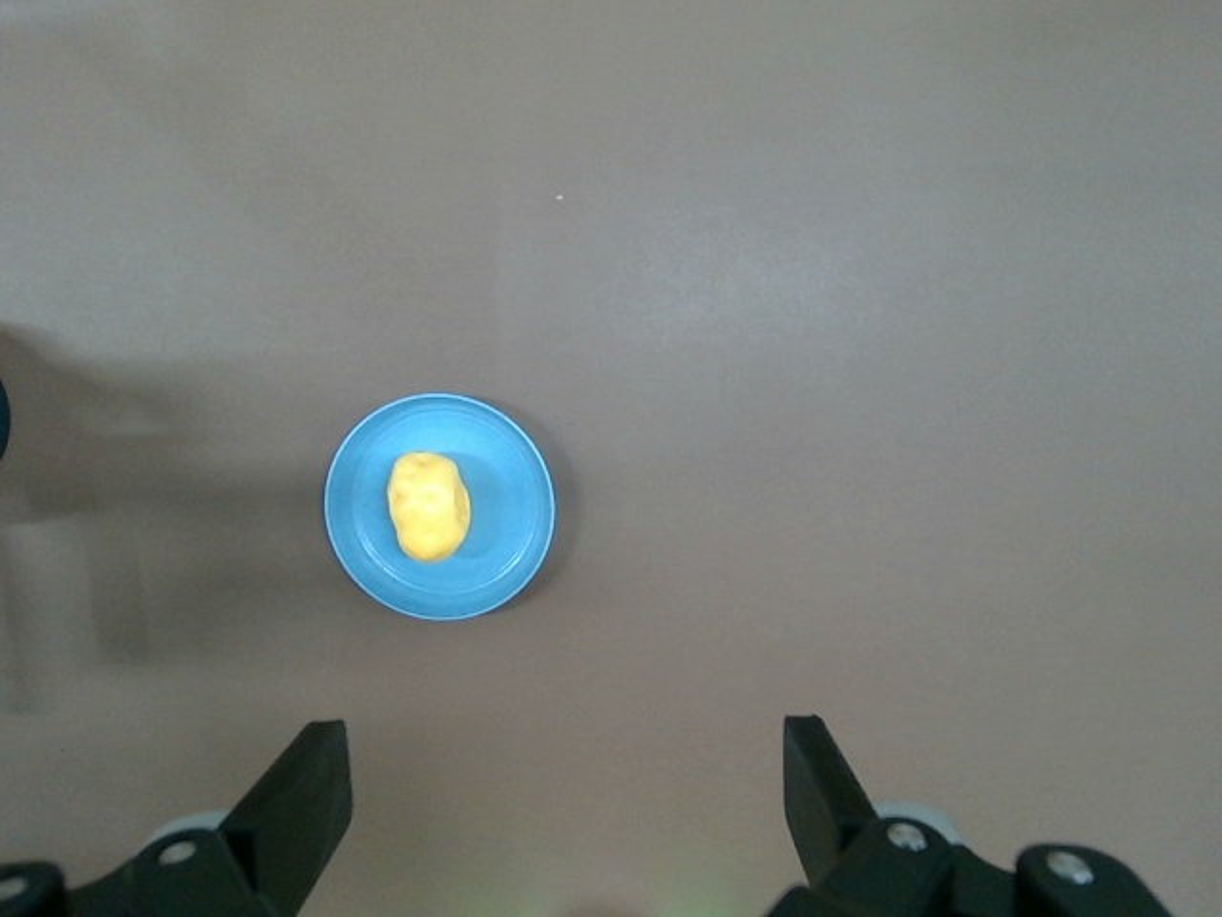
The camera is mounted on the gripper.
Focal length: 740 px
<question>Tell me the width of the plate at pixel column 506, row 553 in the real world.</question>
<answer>19.9 cm</answer>
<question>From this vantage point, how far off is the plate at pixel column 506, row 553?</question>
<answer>65.4 cm</answer>
